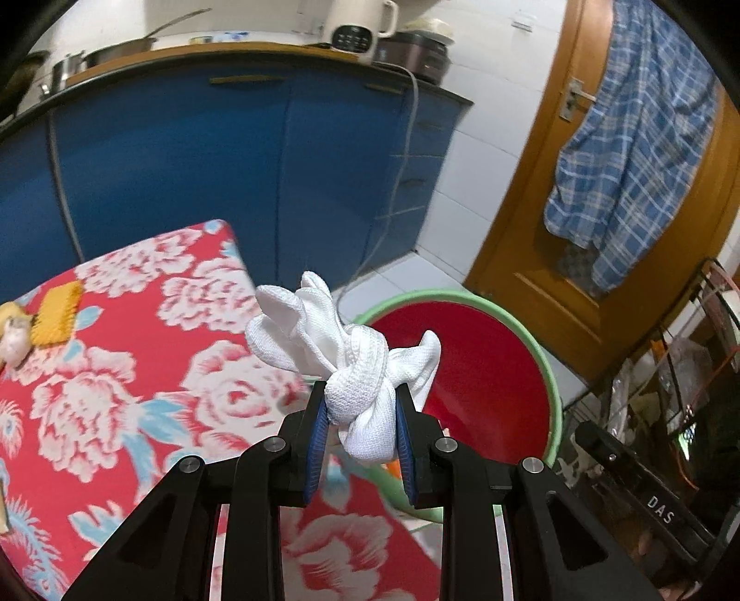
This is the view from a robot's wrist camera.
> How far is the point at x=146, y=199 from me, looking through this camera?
37.2cm
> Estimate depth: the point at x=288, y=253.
75.9cm
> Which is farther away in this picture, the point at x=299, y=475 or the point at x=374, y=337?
the point at x=374, y=337
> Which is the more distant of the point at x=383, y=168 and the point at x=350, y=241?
the point at x=350, y=241
